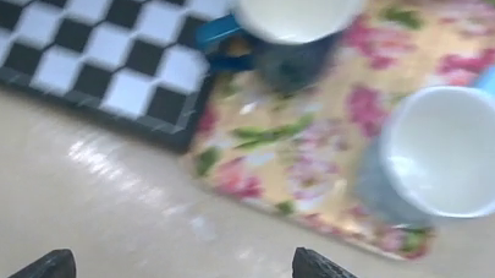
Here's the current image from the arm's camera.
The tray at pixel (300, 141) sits 0.289 metres from the gripper's fingertips.
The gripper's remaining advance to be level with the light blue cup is 0.151 metres.
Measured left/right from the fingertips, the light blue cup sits 0.183 metres to the right.
